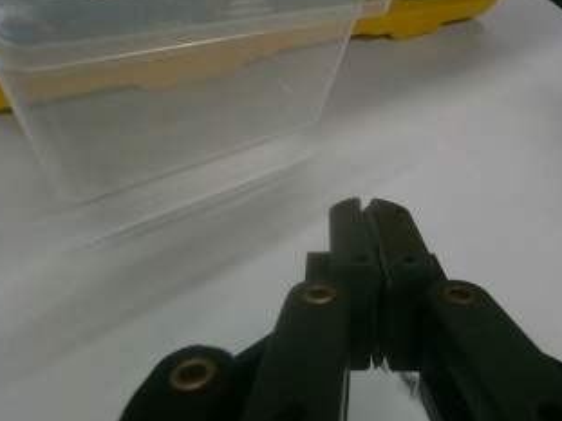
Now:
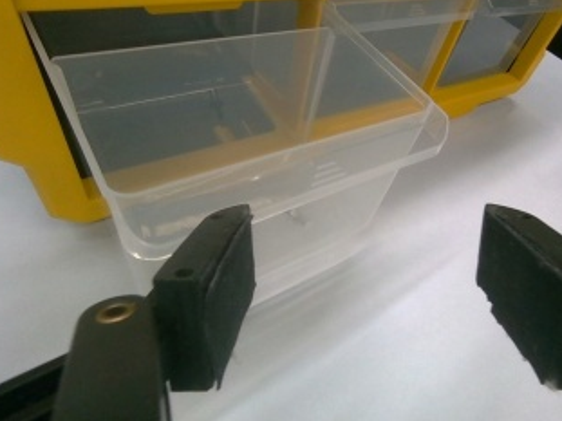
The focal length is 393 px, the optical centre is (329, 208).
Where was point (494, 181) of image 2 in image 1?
[457, 98]
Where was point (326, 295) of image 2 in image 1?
[272, 196]
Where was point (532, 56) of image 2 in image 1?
out of view
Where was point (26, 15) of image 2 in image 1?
out of view
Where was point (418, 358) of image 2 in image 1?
hidden
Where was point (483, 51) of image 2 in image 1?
out of view
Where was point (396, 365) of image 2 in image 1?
hidden
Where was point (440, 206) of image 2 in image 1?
[398, 118]
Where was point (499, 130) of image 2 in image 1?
[465, 50]
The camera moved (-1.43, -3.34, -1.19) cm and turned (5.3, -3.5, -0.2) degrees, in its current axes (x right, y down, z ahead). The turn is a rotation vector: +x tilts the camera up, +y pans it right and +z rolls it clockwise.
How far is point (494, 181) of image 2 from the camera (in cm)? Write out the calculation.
Same point in image 1: (457, 98)
Lens distortion: small
With the camera's turn undone = (457, 98) rotated by (-5.3, 3.5, 0.2) degrees = (481, 135)
Shift in y = 135 - 181 = -46 px
Pixels from centre = 135 - 208 = -73 px
Depth = (focal length · move down - pixels from centre · move ahead) / shift = (393 · (-3.34) - (-73) · (-1.19)) / (-46) = (-1312.62 - 86.87) / (-46) = -1399.49 / (-46) = 30.4 cm
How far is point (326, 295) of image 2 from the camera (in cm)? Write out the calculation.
Same point in image 1: (272, 196)
Lens distortion: small
With the camera's turn undone = (272, 196) rotated by (-5.3, 3.5, 0.2) degrees = (296, 232)
Shift in y = 232 - 295 = -63 px
Pixels from centre = 232 - 208 = 24 px
Depth = (focal length · move down - pixels from centre · move ahead) / shift = (393 · (-3.34) - 24 · (-1.19)) / (-63) = (-1312.62 - (-28.56)) / (-63) = -1284.06 / (-63) = 20.4 cm
